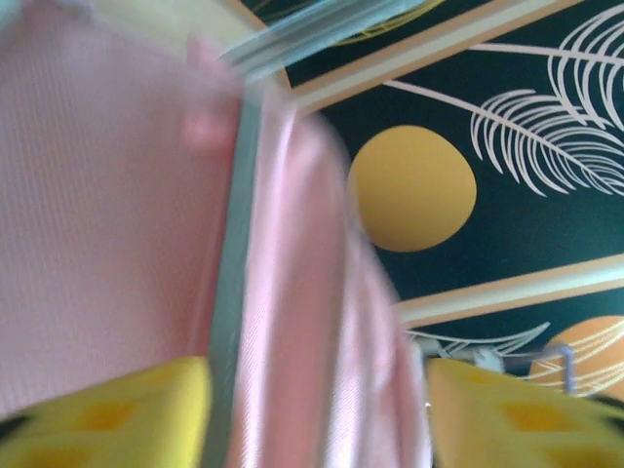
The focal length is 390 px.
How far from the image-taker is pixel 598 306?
0.496 metres

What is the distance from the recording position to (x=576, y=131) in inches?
18.78

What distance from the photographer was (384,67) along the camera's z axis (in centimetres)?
52.8

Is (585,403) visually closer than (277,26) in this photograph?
Yes

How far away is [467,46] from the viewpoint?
49.7 centimetres

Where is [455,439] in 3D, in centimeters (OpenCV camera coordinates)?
(3.0, 4.2, 7.8)

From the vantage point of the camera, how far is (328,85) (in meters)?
0.554

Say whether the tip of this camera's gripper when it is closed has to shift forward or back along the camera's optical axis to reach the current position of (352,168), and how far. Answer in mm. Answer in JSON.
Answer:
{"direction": "forward", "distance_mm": 470}

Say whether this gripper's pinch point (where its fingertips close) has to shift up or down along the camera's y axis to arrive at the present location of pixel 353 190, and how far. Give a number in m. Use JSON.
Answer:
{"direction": "up", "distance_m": 0.101}

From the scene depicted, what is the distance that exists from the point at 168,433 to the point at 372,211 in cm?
51.3

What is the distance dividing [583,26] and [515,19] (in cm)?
7.6

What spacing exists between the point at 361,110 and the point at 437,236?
0.208 metres

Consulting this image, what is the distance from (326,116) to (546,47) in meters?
0.290

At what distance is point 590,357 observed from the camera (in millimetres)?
509

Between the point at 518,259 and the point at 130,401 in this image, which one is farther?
the point at 518,259

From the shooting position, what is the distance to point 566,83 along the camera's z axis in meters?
0.472

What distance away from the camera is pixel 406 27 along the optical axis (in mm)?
512

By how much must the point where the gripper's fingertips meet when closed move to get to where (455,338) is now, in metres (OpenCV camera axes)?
(0.211, 0.115, 0.466)

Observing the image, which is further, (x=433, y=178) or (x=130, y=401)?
(x=433, y=178)

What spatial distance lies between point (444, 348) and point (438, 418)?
1.717 feet

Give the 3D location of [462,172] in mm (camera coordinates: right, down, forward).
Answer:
(207, -87, 523)

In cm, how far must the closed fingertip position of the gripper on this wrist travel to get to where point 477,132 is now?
50.2

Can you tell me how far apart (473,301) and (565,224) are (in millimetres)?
154

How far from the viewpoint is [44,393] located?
0.601ft

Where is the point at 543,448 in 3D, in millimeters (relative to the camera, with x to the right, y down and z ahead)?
(35, 32, 57)
